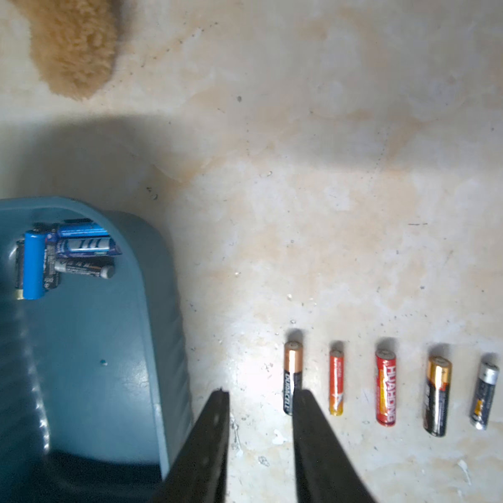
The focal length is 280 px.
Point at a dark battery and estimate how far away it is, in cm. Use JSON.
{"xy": [439, 369], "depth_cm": 18.8}
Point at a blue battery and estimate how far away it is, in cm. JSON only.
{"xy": [34, 238], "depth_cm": 20.6}
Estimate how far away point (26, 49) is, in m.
0.205
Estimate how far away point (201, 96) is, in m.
0.195
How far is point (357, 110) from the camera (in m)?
0.185
